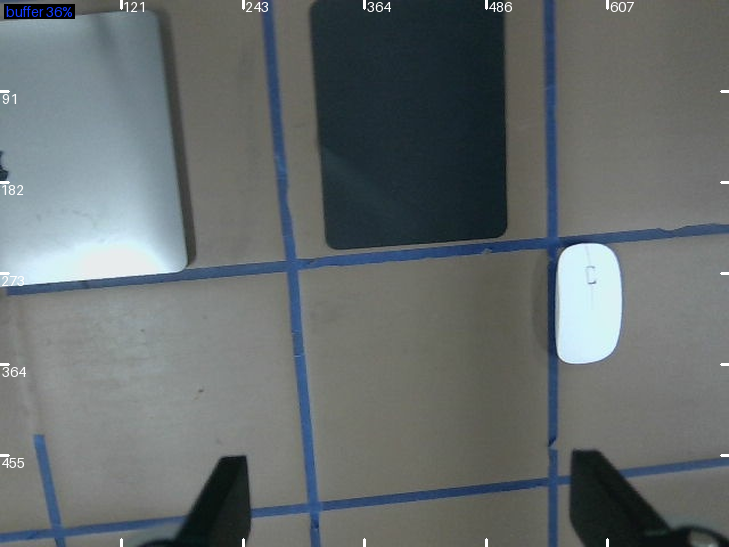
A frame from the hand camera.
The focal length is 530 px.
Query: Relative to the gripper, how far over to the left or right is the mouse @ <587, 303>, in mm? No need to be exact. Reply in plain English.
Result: It comes to 190 mm right.
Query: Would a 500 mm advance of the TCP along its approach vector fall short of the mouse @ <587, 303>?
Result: no
